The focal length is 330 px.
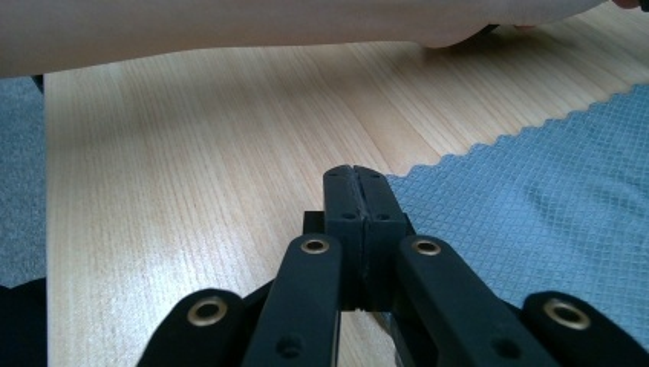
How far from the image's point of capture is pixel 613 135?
151 millimetres

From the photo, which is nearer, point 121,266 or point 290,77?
point 121,266

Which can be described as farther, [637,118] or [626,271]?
[637,118]

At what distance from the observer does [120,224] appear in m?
0.12

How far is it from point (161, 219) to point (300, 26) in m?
0.10

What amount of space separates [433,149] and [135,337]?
13.1 centimetres

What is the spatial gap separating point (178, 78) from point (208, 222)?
3.34 inches

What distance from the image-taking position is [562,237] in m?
0.12

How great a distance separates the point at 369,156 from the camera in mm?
142

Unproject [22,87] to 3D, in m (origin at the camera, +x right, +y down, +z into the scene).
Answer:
(-1.055, -0.339, 1.157)

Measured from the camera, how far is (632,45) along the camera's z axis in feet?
0.62

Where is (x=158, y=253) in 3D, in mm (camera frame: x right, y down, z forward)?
(-58, 24, 117)

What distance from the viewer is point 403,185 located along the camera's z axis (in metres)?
0.13

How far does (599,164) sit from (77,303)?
0.21 metres

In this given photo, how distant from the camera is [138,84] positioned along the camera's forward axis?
0.16 metres

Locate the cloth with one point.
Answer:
[534, 207]

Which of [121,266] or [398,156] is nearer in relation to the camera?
[121,266]

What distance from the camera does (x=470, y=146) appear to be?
14.7 cm
